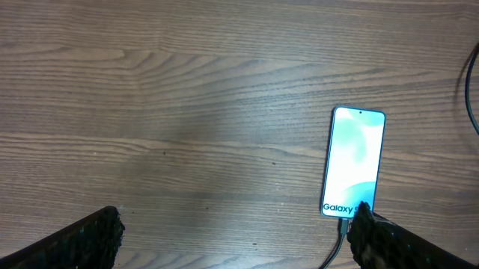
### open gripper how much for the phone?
76 mm.

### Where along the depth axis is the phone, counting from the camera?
347 mm.

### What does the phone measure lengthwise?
158 mm.

